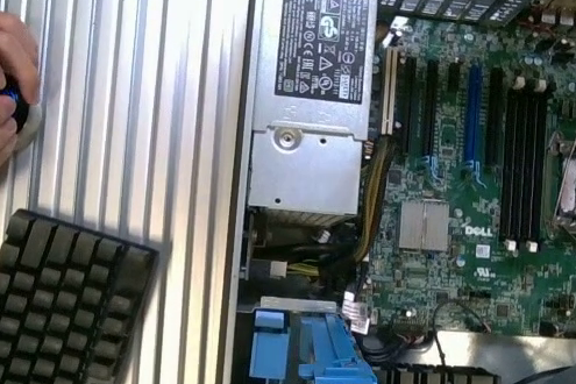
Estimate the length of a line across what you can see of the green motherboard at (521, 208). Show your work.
True size ≈ 28.8 cm
Opposite edges: (517, 335), (528, 28)
Size in pixels = √((528 − 517)² + (335 − 28)²) = 307 px
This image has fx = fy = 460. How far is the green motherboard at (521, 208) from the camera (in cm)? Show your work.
Depth = focal length × true size / size in pixels = 460 × 28.8 / 307 = 43.2 cm
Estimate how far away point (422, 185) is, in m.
0.413
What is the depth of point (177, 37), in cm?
42.5
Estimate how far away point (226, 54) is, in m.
0.428
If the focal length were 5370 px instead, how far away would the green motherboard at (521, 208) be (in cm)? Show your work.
Depth = focal length × true size / size in pixels = 5370 × 28.8 / 307 = 503.8 cm
